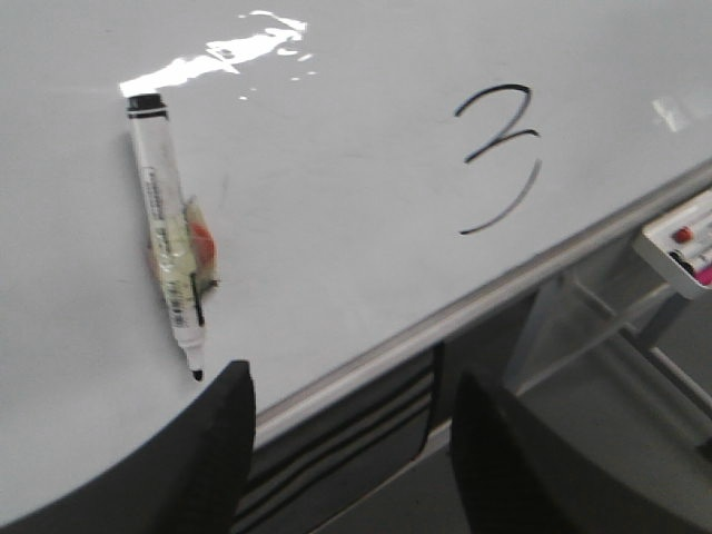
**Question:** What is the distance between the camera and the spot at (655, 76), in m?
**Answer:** It's roughly 0.370 meters from the lens.

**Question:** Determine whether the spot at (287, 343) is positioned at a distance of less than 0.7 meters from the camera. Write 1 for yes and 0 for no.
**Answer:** 1

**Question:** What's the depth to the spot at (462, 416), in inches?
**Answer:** Around 4.3 inches.

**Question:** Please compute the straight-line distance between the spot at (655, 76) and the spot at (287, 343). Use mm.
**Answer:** My estimate is 298 millimeters.

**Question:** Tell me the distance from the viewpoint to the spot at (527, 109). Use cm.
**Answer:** It's about 33.3 centimeters away.

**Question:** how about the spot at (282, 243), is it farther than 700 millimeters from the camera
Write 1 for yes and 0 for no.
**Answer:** 0

